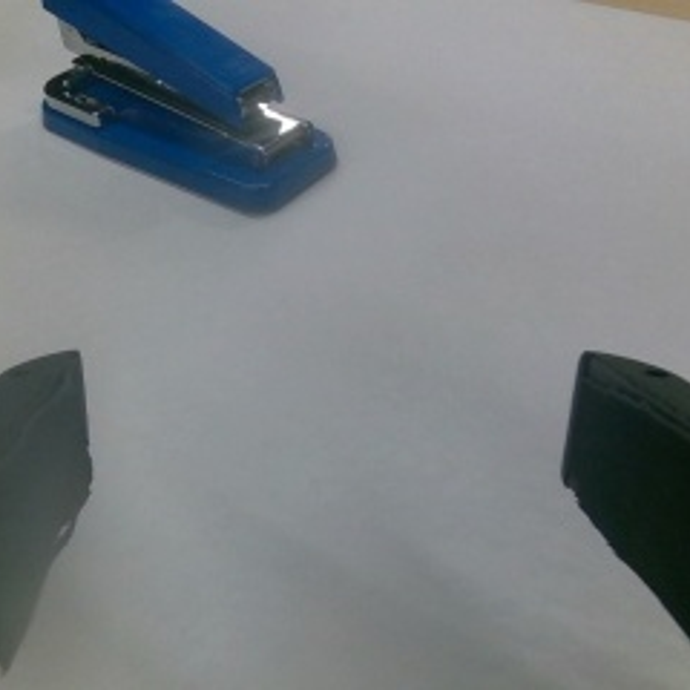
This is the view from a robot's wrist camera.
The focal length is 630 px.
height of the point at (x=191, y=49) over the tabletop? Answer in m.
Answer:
0.042 m
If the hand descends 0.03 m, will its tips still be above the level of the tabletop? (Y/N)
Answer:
Y
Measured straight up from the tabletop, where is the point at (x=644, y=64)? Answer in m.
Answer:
0.000 m
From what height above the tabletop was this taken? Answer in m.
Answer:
0.130 m
